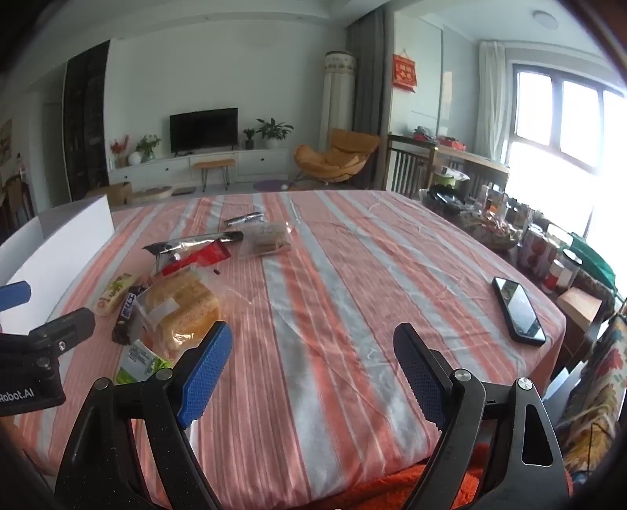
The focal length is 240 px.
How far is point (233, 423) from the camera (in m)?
0.18
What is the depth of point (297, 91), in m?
2.67
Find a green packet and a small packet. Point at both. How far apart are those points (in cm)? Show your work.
Green packet: pixel (140, 362), depth ≈ 18.7 cm
Small packet: pixel (262, 238), depth ≈ 45.3 cm
Difference in the image plane ≈ 16.7 cm
Depth difference = 45.3 - 18.7 = 26.6 cm
Distance = sqrt(difference in the image plane^2 + depth difference^2) = sqrt(16.7^2 + 26.6^2) = 31.4 cm
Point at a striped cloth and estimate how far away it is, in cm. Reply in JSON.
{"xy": [312, 411], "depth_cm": 19.7}
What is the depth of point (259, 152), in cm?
281.2
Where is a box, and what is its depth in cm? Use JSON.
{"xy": [118, 192], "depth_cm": 216.6}
